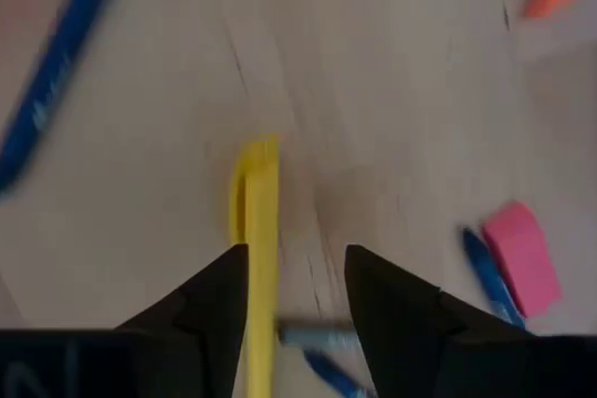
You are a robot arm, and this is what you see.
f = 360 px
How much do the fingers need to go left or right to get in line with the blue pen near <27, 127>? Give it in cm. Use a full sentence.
Measured sideways from the fingers, the position of the blue pen near <27, 127> is 8.4 cm to the left.

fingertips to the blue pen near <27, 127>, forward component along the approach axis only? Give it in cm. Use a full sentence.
Depth-wise, along the approach, the blue pen near <27, 127> lies in front of the fingers by 1.1 cm.

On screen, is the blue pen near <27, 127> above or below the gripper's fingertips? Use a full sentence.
In the 2D image, the blue pen near <27, 127> is above the gripper's fingertips.

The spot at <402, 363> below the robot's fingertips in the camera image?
Yes.

